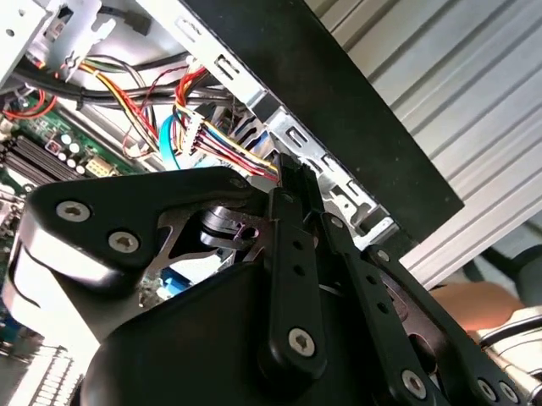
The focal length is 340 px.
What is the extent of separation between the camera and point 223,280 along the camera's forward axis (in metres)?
0.080

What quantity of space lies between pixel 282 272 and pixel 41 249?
0.167 ft

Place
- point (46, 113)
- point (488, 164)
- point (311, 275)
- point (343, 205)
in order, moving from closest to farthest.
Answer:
point (311, 275), point (343, 205), point (46, 113), point (488, 164)

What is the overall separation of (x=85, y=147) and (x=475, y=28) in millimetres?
387

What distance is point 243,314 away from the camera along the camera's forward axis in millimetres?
73

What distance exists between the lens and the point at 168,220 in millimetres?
90

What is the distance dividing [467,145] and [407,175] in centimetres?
25.1

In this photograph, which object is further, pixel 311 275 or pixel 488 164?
pixel 488 164

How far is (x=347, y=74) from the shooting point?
0.501 ft

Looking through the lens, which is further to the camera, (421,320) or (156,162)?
(156,162)

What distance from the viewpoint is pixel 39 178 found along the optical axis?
1.019 feet

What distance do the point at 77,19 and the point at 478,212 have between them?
46.3cm

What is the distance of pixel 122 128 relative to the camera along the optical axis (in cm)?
31.6

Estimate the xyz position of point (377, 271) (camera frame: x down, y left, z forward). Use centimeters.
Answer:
(2.1, -3.3, 10.2)

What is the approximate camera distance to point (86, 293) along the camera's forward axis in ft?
0.223

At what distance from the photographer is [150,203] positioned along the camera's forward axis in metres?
0.084

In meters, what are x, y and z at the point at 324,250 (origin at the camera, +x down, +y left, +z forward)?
(0.017, -0.019, 0.114)

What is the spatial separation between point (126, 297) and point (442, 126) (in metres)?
0.379

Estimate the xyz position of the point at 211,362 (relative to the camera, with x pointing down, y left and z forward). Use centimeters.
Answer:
(2.9, 1.1, 6.0)

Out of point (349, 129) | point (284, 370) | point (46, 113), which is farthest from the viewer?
point (46, 113)

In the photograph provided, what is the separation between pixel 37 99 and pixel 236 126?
0.168 meters

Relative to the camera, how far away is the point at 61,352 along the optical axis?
40.1 centimetres

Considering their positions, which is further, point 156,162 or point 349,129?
point 156,162
